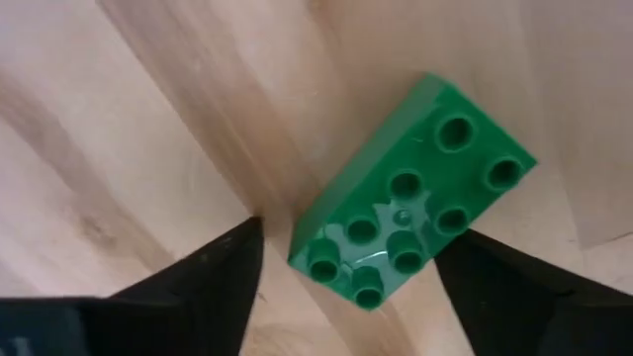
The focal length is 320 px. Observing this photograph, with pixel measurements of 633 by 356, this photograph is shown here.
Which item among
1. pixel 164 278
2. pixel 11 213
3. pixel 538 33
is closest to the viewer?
pixel 164 278

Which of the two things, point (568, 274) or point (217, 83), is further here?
point (217, 83)

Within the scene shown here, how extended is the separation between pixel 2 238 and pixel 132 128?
0.220ft

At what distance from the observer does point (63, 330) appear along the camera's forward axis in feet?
0.120

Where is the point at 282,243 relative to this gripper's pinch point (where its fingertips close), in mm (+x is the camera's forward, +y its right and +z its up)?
(2, -23, -3)

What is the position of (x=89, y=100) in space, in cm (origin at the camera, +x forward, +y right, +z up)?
(9.3, -6.7, 2.4)

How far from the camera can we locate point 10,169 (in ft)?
0.332

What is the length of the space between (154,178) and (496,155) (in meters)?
0.098

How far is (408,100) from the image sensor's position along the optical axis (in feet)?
0.291

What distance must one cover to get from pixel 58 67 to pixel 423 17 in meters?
0.102

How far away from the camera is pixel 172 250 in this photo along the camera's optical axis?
4.45 inches

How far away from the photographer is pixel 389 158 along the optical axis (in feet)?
0.250

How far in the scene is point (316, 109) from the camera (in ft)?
0.309

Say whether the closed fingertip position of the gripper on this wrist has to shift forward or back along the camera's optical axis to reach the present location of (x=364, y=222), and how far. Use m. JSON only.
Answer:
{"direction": "back", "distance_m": 0.026}

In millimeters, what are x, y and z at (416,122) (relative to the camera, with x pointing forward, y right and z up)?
(72, 22, 13)

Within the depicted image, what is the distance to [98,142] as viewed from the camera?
0.321ft

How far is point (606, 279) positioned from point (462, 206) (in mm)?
90

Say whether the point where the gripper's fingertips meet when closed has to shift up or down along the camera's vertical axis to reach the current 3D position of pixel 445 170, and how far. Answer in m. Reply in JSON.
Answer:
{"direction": "up", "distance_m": 0.022}

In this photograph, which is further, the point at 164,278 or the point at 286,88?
the point at 286,88

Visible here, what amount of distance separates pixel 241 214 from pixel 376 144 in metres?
0.051

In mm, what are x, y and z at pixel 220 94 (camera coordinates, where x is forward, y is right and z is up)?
(92, -29, 25)

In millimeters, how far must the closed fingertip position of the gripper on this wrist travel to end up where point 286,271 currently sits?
27

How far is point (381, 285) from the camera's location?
88 millimetres

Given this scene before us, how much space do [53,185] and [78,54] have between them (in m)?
0.044

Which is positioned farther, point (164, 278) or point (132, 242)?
point (132, 242)

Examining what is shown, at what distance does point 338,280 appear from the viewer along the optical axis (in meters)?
0.089

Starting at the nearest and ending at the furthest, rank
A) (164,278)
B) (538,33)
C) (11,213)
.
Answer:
1. (164,278)
2. (538,33)
3. (11,213)
